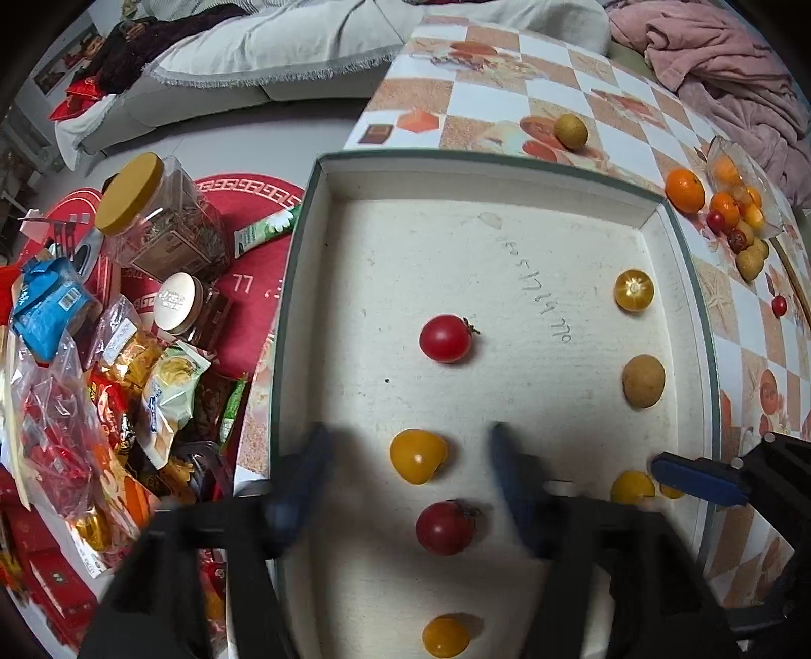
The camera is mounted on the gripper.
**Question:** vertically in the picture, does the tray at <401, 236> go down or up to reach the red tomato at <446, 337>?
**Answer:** Down

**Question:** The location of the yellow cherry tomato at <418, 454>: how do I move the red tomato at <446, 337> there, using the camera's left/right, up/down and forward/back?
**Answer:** Left 1 cm, down 4 cm, back 1 cm

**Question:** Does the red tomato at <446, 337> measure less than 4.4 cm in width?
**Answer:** Yes

